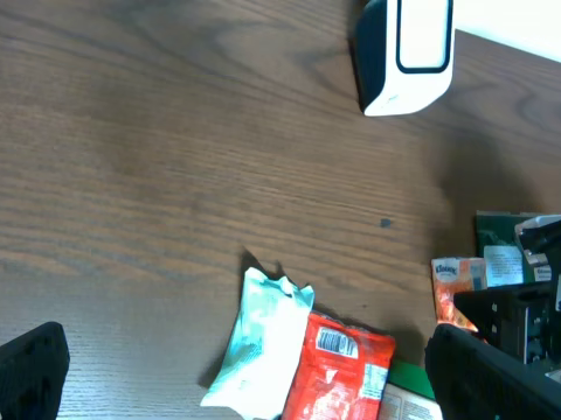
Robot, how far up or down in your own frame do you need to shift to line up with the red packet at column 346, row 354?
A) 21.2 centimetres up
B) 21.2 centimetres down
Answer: B
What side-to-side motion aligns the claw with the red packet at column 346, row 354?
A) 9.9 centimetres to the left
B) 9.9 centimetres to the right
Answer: B
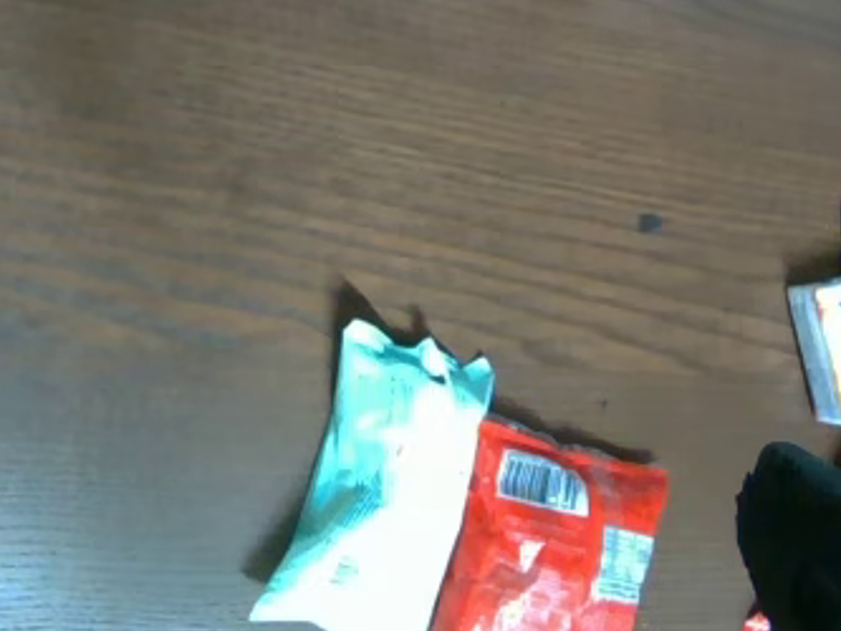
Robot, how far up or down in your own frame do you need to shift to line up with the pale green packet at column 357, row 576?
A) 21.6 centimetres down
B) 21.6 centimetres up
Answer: A
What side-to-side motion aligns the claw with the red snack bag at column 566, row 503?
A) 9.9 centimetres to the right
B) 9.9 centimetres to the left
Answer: A
